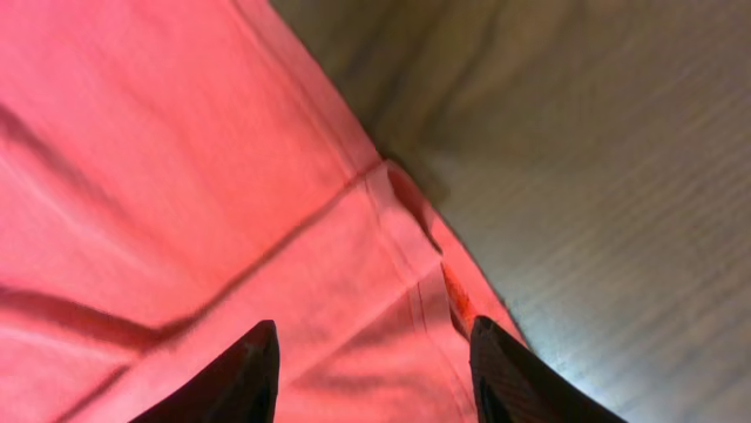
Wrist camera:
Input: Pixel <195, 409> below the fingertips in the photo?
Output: yes
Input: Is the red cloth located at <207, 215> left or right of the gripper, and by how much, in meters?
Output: 0.085 meters to the left
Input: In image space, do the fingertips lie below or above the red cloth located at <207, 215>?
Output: below
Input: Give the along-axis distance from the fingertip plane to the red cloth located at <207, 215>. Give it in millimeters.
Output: 103 millimeters
